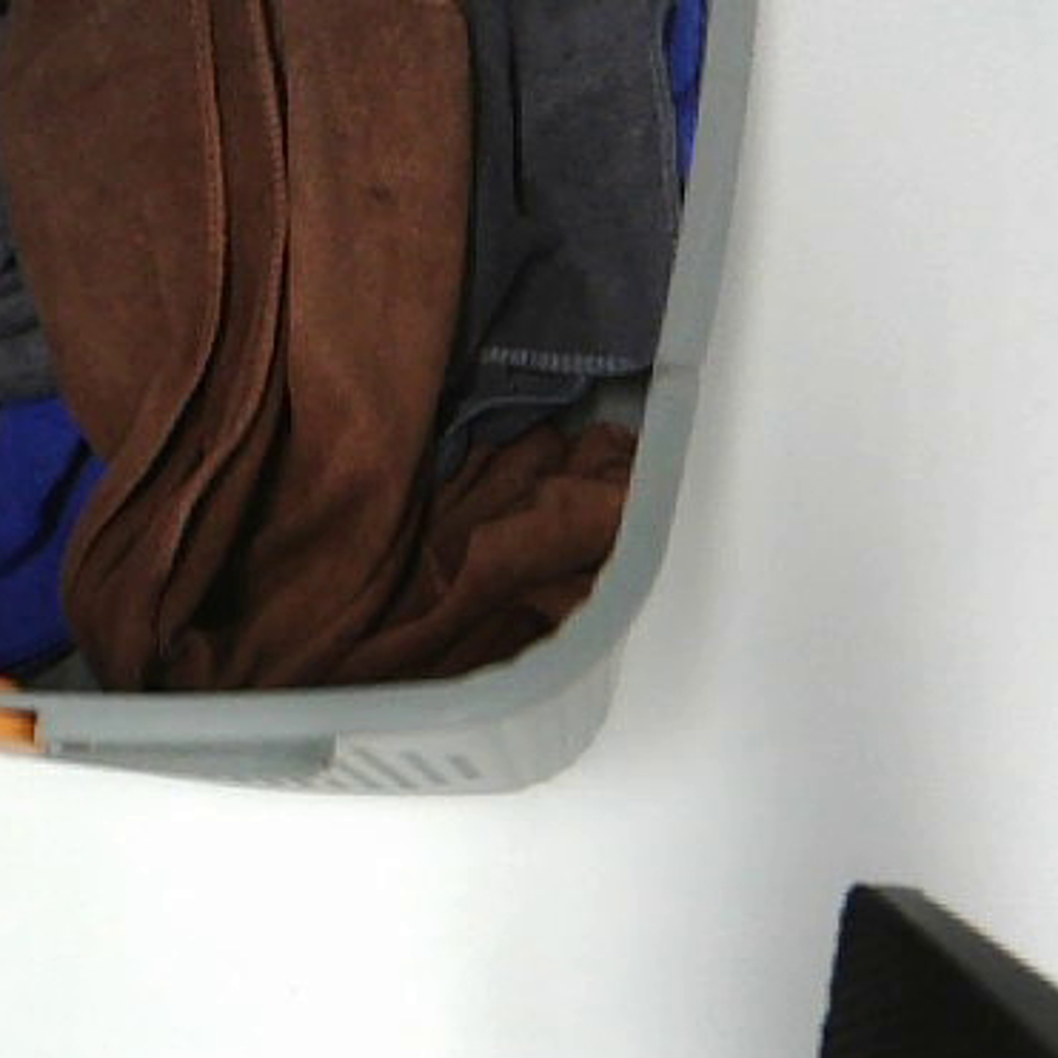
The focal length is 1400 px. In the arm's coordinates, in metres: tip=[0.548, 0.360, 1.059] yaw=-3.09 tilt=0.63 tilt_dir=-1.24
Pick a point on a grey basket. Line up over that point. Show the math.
Grey basket: at (628, 543)
Where the gripper would land: (575, 971)
Error right in the picture ≈ 0.021 m
Error up in the picture ≈ 0.081 m
Picture right, in the arm's axes = (cos(yaw), sin(yaw)) = (cos(-3.09), sin(-3.09)) = (-0.999, -0.052)
Picture up, in the arm's axes = (-sin(yaw), cos(yaw)) = (0.052, -0.999)
Move = error right × picture right + error up × picture up = 0.021 × (-0.999, -0.052) + 0.081 × (0.052, -0.999) = (-0.017, -0.082) m
New position = tip + move = (0.548, 0.360) + (-0.017, -0.082) = (0.531, 0.278) m
Distance to move = √((-0.017)² + (-0.082)²) = 0.084 m
Lined up to begin with (within 0.02 m)? 0.084 ≥ 0.02, so no
